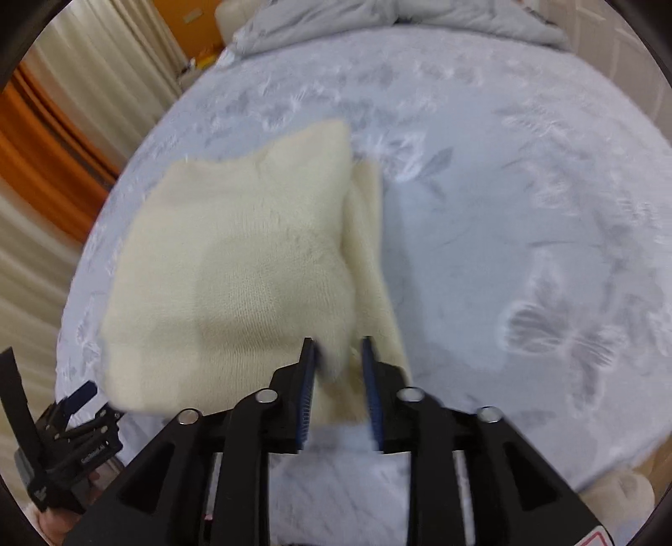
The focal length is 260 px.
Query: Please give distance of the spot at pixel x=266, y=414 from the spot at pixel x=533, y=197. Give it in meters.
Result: 0.275 meters
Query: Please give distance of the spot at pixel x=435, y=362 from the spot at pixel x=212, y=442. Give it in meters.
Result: 0.145 meters
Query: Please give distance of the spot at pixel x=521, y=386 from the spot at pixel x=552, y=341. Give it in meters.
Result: 0.043 meters
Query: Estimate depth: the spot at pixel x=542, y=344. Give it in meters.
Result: 0.143 meters
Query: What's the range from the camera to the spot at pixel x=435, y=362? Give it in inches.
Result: 6.4 inches
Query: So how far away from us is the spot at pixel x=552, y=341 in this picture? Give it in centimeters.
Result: 14.1 centimeters
